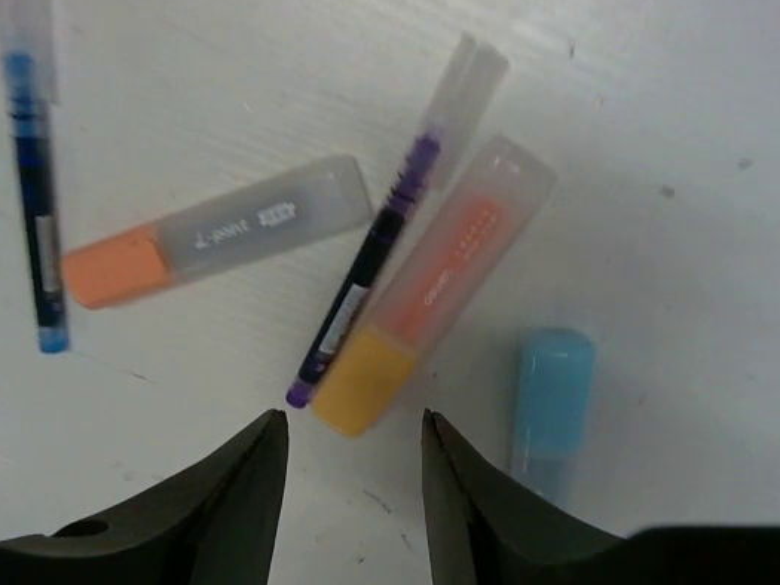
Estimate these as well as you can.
In the camera image, which one lacks the other on its left side: the orange highlighter at 504,186 or the blue pen at 26,45?
1. the blue pen
2. the orange highlighter
1.
To stack the blue pen at 26,45 on top of the blue highlighter at 557,358, which way across the picture must the blue pen at 26,45 be moved, right or left?
1. right
2. left
1.
Camera's-eye view: which sideways move, right or left, would carry the gripper clear of the orange highlighter at 504,186?
1. right
2. left
2.
In a per-half count of items, which half's total, left or right, does the blue highlighter at 557,358 not add to?
1. right
2. left
2.
